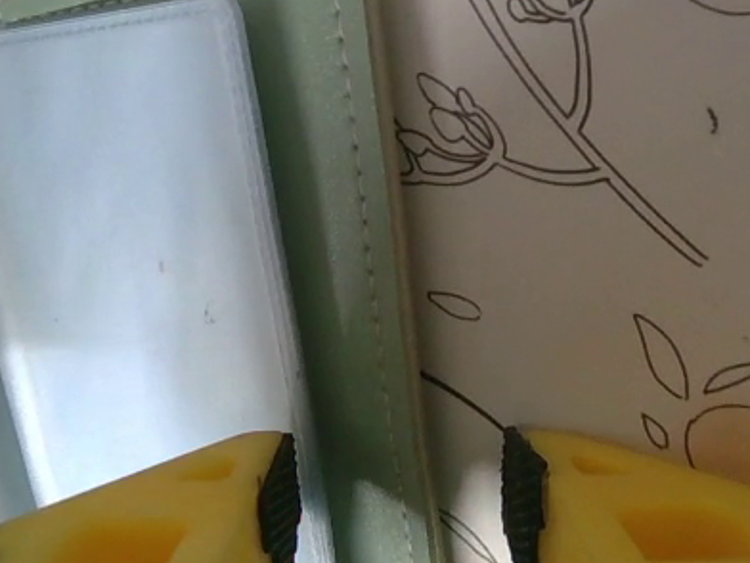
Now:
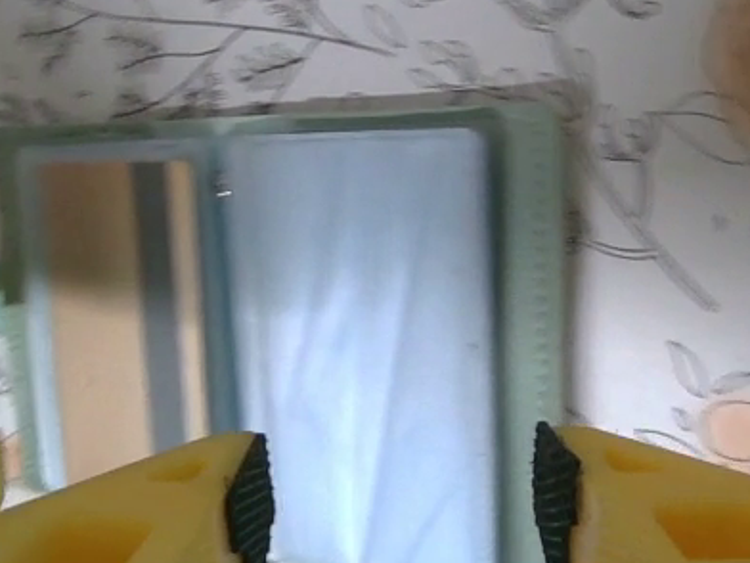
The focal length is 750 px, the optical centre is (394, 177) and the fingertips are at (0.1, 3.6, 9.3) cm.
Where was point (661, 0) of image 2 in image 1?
out of view
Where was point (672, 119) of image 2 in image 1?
out of view
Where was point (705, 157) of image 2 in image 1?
[687, 7]
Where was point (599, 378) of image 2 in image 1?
[529, 368]
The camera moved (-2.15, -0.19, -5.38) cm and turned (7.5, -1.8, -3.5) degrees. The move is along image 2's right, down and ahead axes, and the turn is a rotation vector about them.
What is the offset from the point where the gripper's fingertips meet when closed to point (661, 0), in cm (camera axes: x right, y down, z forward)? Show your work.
Same point in image 1: out of view, so can't triangulate
Estimated depth ≈ 12.8 cm
Right of the camera = (x - centre x) · depth / focal length = (661 - 394) · 12.8 / 750 = 4.6 cm
Down from the camera = (y - centre y) · depth / focal length = (0 - 177) · 12.8 / 750 = -3.0 cm
Offset = (right, down, depth) - fingertips = (4.6, -3.0, 12.8) - (0.1, 3.6, 9.3) = (4.5, -6.6, 3.5) cm
Between the fingers? no
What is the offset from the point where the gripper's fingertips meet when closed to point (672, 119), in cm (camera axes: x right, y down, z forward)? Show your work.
Same point in image 1: out of view, so can't triangulate
Estimated depth ≈ 12.9 cm
Right of the camera = (x - centre x) · depth / focal length = (672 - 394) · 12.9 / 750 = 4.8 cm
Down from the camera = (y - centre y) · depth / focal length = (119 - 177) · 12.9 / 750 = -1.0 cm
Offset = (right, down, depth) - fingertips = (4.8, -1.0, 12.9) - (0.1, 3.6, 9.3) = (4.7, -4.6, 3.6) cm
Between the fingers? no
